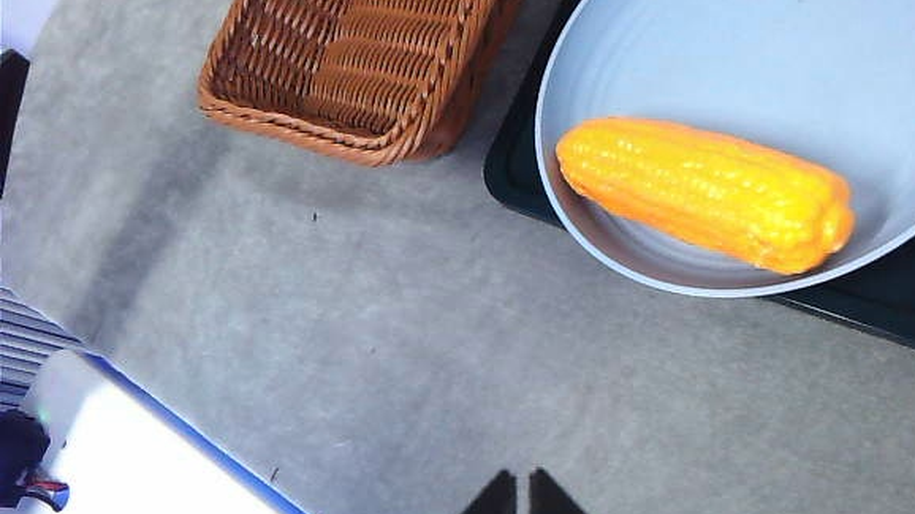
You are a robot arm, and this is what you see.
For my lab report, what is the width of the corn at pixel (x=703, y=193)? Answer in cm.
4.5 cm
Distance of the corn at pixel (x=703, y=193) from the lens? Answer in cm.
28.2 cm
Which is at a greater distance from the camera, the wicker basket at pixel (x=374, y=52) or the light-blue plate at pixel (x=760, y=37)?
the wicker basket
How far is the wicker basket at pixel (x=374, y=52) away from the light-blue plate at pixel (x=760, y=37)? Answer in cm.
24.4 cm
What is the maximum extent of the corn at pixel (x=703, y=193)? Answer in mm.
134 mm
